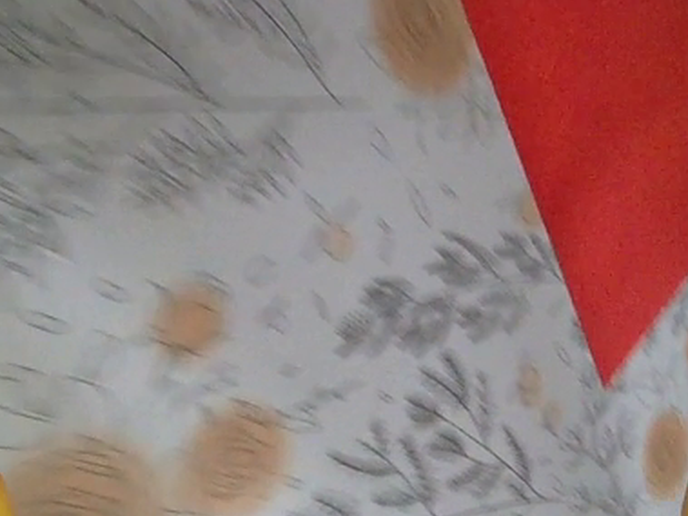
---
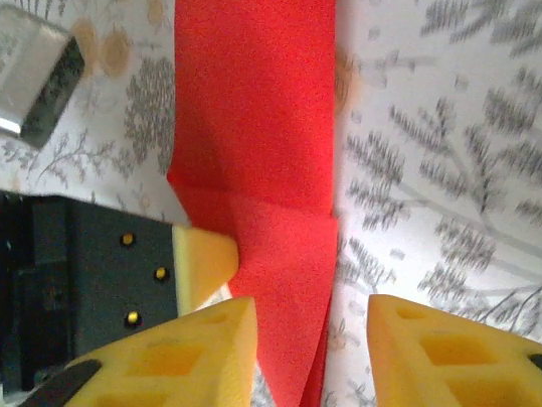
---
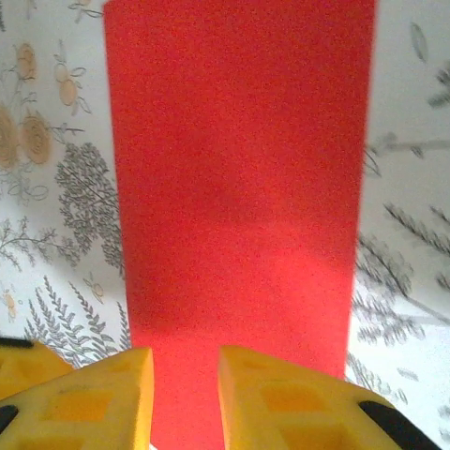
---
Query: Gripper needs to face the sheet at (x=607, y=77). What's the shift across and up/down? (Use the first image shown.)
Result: Right: 0.109 m, up: 0.007 m.
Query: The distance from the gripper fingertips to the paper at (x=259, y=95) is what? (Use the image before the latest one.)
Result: 0.102 m.
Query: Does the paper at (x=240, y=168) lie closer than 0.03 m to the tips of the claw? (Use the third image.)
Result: No.
